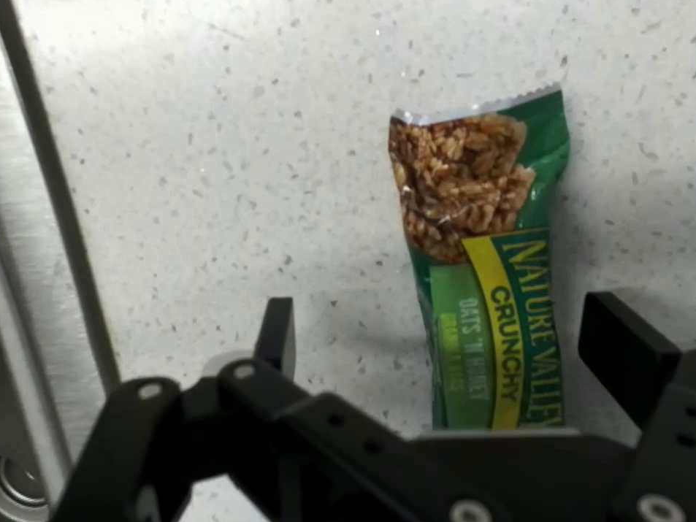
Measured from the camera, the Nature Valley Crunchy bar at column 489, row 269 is 5.9 inches away.
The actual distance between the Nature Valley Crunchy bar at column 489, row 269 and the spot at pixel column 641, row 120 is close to 2.5 inches.
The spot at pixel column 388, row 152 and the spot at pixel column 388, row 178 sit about 0.5 inches from each other.
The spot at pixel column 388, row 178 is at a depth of 6.7 inches.
